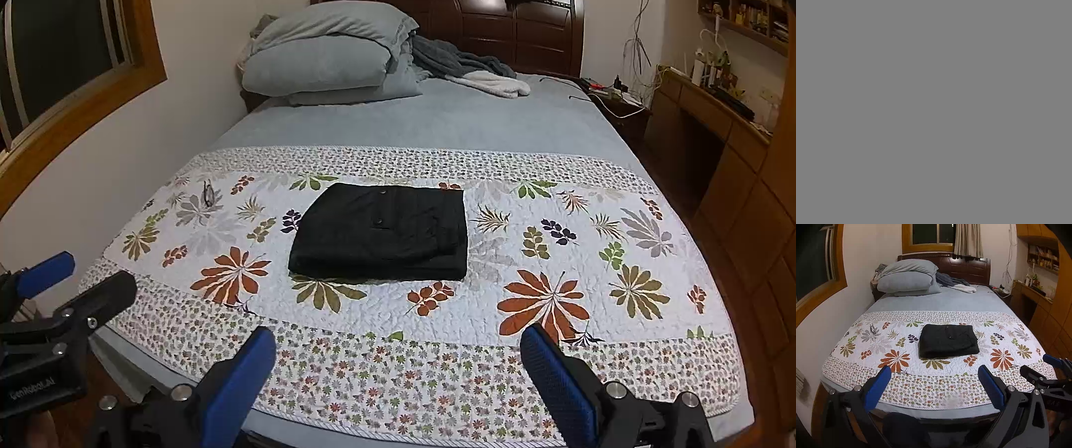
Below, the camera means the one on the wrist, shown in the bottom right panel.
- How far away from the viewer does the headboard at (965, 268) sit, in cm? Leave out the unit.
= 164.0
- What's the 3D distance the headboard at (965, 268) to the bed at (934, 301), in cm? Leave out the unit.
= 119.5
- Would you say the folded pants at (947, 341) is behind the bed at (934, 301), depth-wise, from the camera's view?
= No
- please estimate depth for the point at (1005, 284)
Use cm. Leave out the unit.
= 178.5
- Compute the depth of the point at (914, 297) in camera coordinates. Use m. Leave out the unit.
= 1.228
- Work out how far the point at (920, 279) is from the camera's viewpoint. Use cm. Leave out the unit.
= 110.0
